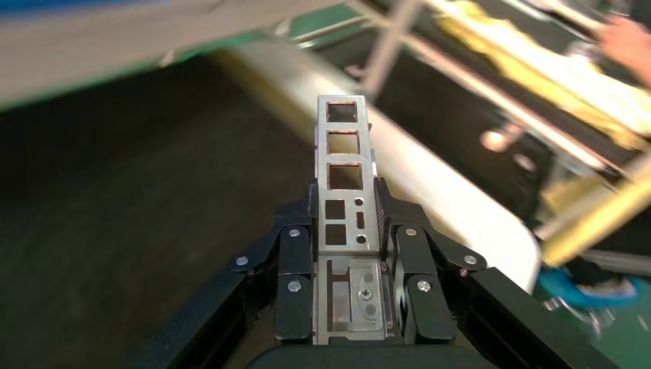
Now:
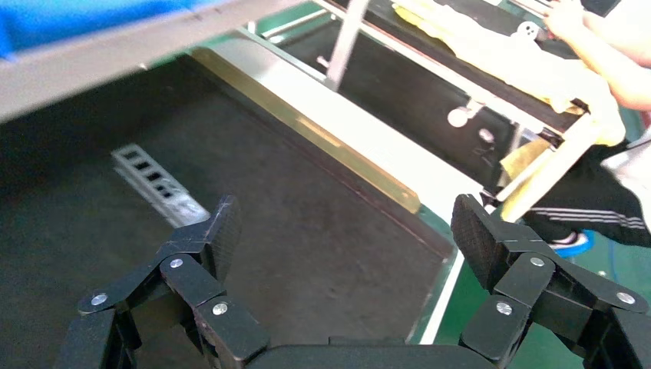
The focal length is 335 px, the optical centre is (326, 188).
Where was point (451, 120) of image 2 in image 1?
[485, 142]
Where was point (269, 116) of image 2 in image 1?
[295, 131]
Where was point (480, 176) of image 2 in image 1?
[515, 206]
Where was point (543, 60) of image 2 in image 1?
[608, 86]
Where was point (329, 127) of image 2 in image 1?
hidden
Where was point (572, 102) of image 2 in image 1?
[639, 136]
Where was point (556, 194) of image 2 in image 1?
[608, 238]
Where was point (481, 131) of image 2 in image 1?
[518, 157]
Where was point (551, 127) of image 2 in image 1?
[610, 161]
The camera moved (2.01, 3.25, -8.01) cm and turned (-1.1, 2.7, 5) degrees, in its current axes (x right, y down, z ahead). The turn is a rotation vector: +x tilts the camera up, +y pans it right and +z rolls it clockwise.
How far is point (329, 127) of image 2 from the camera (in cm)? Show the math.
In image 1: hidden, so can't triangulate
Estimated depth ≈ 54.4 cm
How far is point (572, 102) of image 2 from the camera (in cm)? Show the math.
In image 1: (639, 136)
Lens distortion: small
Corrected for the turn = (639, 136) rotated by (1.1, -2.7, -5) degrees = (606, 106)
Shift in x = 606 - 572 = 34 px
Pixels from centre = 606 - 326 = 280 px
Depth = (focal length * move right - pixels from centre * move ahead) / shift = (335 * 2.01 - 280 * (-8.01)) / 34 = (673.35 - (-2242.8)) / 34 = 2916.15 / 34 = 85.8 cm
